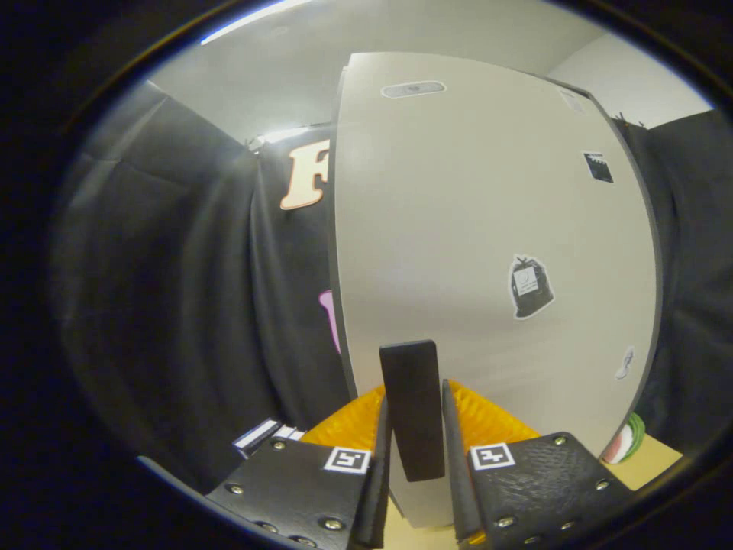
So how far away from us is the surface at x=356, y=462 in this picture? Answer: Roughly 2.4 in
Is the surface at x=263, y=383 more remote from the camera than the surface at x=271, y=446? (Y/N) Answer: Y
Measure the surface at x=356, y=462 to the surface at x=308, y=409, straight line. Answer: Roughly 31.1 in
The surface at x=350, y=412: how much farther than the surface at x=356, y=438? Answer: Roughly 0.9 in
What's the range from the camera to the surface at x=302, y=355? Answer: Roughly 28.1 in
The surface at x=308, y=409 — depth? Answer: Roughly 27.4 in
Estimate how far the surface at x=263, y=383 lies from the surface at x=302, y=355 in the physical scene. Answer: Roughly 6.8 in
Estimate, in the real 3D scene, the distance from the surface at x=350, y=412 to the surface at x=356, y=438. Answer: Roughly 0.9 in
